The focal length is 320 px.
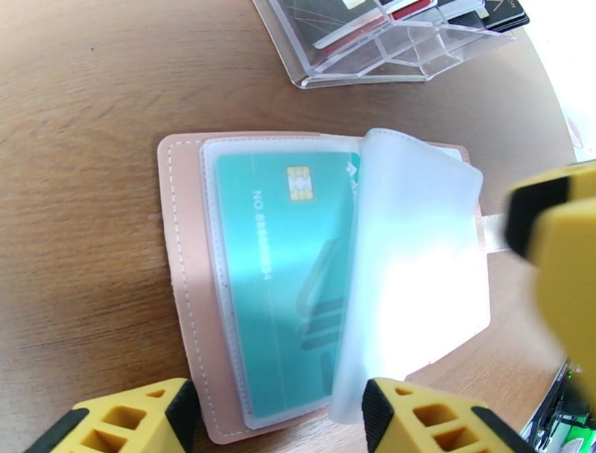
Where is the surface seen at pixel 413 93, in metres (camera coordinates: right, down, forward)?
(0.068, -0.074, 0.142)

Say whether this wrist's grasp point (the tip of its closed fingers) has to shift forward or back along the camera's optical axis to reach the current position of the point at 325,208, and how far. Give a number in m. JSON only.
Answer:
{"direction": "forward", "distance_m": 0.020}

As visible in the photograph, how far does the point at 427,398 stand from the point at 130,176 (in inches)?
4.28

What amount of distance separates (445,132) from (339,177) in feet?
0.276

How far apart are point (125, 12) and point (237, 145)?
3.10 inches

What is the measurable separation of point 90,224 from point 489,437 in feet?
0.403

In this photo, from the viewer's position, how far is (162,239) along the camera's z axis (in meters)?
0.091

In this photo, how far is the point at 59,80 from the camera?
78 mm

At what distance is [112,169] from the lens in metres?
0.086

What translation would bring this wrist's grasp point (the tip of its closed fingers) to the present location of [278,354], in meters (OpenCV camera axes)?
(-0.005, -0.009, 0.009)

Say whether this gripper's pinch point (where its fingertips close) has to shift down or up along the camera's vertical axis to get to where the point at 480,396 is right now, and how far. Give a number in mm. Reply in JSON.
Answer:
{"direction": "down", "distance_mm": 55}

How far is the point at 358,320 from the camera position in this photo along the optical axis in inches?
4.11

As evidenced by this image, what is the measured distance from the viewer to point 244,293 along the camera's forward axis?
97 mm

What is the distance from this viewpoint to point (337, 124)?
0.119 m

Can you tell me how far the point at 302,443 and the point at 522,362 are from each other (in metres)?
0.199

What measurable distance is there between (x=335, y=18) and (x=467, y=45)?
68 millimetres

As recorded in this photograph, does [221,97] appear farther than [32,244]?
Yes

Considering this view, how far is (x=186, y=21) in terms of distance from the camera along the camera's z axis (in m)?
0.098

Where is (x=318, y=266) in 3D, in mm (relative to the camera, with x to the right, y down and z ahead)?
(12, 11, 107)

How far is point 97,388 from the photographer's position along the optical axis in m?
0.077

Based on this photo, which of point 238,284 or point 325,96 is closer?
point 238,284

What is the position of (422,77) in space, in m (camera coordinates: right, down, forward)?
(0.077, -0.087, 0.144)

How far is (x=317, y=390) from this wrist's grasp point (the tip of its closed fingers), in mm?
18

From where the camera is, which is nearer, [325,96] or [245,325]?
[245,325]

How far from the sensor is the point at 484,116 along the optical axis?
0.172 meters
